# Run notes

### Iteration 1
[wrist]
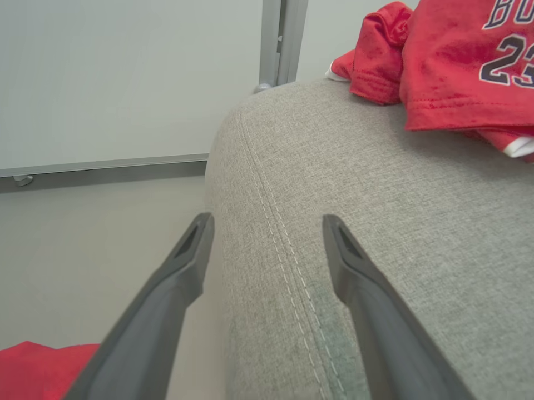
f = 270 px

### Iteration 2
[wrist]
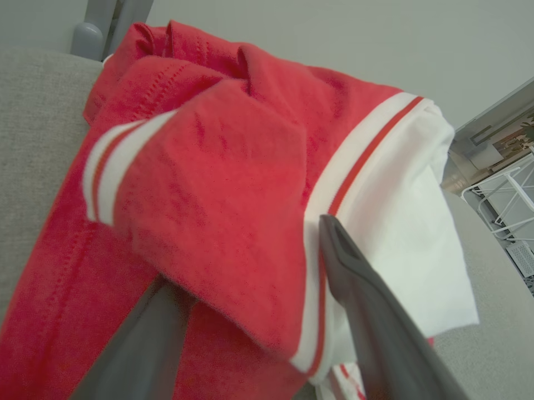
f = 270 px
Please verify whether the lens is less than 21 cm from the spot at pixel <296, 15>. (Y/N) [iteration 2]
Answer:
N
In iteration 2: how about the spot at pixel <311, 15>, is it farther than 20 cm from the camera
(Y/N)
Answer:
Y
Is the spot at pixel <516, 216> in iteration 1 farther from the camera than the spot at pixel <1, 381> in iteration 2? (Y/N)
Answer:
Y
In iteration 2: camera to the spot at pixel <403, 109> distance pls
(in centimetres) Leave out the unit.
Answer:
14.0
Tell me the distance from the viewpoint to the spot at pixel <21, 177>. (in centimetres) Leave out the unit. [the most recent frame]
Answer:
12.7
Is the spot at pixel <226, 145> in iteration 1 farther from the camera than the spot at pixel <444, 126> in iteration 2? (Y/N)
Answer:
Y
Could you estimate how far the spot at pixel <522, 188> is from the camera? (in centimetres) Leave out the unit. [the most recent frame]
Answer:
242.5
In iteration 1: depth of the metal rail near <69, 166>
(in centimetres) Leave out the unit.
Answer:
57.3
